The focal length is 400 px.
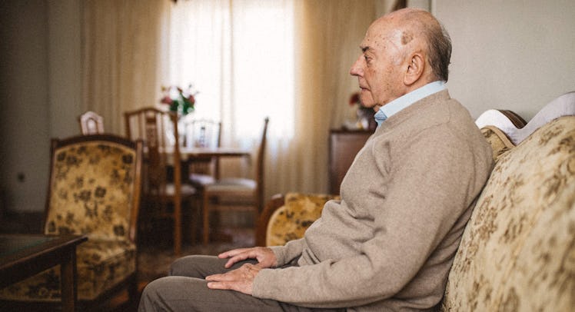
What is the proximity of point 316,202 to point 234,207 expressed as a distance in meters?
1.95

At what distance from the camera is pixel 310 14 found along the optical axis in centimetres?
432

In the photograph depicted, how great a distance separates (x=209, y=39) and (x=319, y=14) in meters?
1.22

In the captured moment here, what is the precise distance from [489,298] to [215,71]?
4.12 meters

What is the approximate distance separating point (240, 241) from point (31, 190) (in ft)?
9.27

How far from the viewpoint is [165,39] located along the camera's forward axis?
14.5ft

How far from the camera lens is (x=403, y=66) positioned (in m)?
0.97

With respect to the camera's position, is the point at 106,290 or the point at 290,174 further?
the point at 290,174

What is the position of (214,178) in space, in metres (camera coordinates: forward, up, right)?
(4.06, -0.23, -0.74)

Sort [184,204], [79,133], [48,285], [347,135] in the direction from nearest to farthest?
[48,285] < [347,135] < [184,204] < [79,133]

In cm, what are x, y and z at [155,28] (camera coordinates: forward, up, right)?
(443, 141, -145)

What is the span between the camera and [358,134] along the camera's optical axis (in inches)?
123

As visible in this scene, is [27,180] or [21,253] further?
[27,180]

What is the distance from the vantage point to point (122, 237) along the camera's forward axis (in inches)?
74.5

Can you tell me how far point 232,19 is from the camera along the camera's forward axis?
4383mm

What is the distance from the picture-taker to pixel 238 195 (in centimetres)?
338

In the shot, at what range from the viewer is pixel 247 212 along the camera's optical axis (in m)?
4.42

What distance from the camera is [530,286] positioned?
49 cm

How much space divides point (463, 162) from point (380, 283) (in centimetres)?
28

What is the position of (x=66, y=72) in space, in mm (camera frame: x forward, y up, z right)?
(4621, 955, -2531)

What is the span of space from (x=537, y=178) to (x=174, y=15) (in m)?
4.44

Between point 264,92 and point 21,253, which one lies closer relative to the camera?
point 21,253

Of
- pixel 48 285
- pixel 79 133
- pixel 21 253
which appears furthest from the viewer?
pixel 79 133
